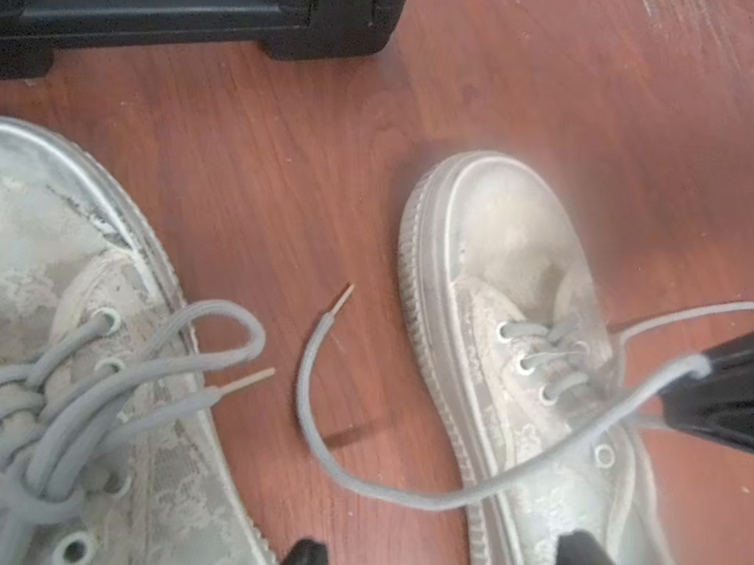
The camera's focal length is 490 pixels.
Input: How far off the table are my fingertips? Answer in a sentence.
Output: The tips are 13.6 cm up.
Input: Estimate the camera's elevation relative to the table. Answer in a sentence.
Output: It's 23.4 cm up.
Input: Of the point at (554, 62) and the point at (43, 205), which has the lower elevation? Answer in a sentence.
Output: The point at (554, 62) is lower.
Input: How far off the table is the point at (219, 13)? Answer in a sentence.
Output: It's 4.1 cm up.
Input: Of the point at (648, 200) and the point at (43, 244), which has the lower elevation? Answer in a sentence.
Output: The point at (648, 200) is lower.
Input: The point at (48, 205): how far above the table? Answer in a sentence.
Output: It's 4.5 cm up.
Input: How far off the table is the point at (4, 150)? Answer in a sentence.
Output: Its height is 4.9 cm.
